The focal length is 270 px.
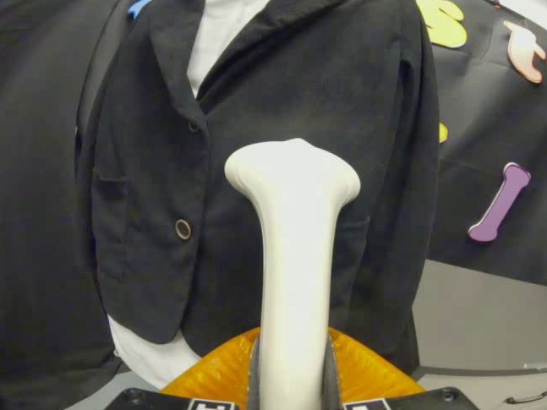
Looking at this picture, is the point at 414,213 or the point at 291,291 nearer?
the point at 291,291

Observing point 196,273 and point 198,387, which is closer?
point 198,387

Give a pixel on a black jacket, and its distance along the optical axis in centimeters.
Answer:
(298, 108), 24.3 centimeters

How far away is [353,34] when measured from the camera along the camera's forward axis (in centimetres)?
22.4

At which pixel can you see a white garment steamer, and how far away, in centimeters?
[294,269], 12.7 centimeters

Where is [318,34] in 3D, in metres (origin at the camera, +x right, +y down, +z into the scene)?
(0.041, -0.206, 0.226)

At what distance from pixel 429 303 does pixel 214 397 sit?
1.070 feet

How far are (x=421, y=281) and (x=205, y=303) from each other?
12.06 inches

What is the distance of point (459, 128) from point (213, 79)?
642mm

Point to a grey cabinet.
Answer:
(509,328)

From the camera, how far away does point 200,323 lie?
0.28 meters

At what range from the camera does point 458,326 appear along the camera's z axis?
0.24 meters

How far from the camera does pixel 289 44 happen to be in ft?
0.76

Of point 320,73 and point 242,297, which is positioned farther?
point 242,297

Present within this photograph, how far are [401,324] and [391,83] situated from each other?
0.976 feet

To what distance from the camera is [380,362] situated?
9.2 cm

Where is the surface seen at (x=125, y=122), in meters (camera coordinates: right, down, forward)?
(-0.181, -0.117, 0.281)

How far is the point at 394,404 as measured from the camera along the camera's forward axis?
0.177ft

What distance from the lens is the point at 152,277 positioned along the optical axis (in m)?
0.28

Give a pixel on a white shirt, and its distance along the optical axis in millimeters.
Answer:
(226, 23), 245 millimeters

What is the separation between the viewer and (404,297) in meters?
0.25
